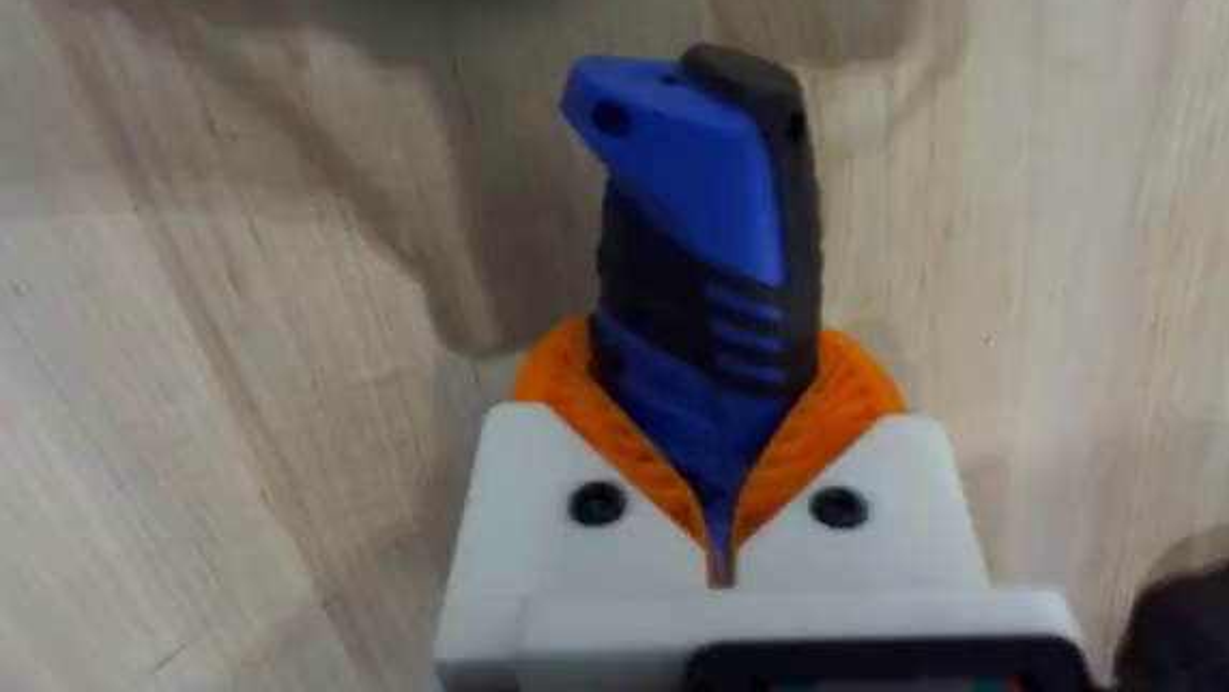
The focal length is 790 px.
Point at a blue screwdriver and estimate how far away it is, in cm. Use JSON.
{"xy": [699, 241], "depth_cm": 15.0}
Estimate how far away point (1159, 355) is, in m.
0.286
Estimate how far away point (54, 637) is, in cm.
21.3
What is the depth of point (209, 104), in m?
0.173
